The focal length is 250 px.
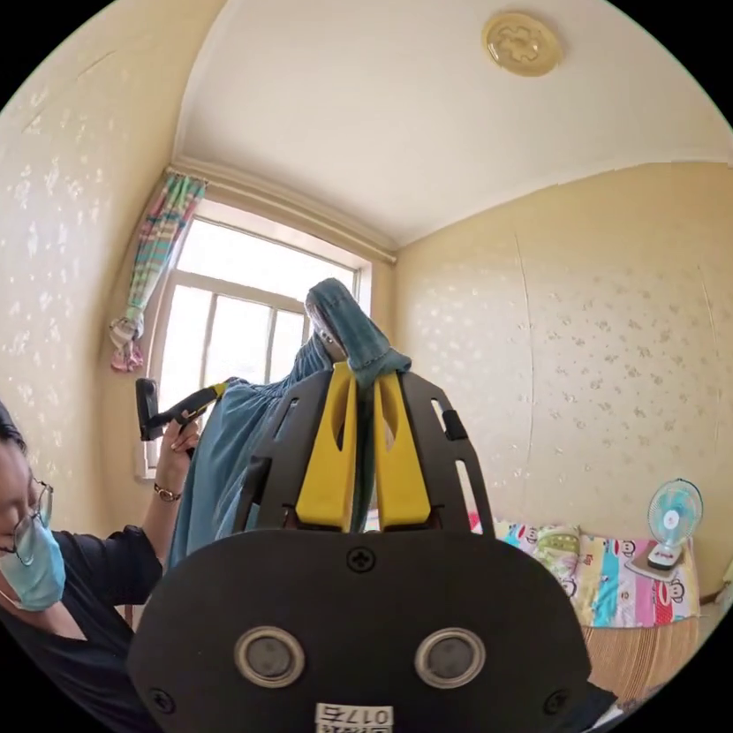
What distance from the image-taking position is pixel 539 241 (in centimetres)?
128.6

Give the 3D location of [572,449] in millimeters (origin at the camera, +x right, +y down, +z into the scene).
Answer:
(1156, 460, 1055)

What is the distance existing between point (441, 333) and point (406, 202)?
1062mm

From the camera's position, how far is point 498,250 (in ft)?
4.96

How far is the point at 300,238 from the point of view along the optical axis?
1.76 m

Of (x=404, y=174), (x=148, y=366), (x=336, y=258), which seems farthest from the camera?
(x=336, y=258)

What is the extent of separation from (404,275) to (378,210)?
2.056 feet

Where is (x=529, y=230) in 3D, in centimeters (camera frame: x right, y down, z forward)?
(111.8, -92.5, 133.5)

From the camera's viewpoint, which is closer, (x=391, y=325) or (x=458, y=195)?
(x=458, y=195)

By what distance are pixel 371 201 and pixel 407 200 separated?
282mm

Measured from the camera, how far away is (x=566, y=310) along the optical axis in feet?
3.81

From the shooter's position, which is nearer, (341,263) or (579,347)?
(579,347)

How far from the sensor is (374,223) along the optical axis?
1.96 m

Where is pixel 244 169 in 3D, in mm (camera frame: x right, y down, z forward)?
(-860, -1405, 1300)

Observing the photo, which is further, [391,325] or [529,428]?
[391,325]

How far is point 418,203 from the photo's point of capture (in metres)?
1.67

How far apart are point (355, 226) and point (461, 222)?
2.912 ft

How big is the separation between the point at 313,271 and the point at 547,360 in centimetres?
185.9

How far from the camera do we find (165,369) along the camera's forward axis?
120.8 cm

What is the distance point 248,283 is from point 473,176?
1.78 m

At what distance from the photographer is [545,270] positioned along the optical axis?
1.26 meters

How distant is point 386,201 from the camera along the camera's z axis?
168.5 centimetres

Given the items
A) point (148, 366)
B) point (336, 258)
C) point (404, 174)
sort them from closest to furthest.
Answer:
point (148, 366)
point (404, 174)
point (336, 258)
